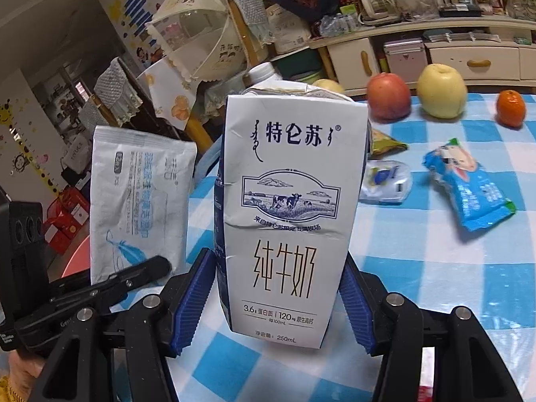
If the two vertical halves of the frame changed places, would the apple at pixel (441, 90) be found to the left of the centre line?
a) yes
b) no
a
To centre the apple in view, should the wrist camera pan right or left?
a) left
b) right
b
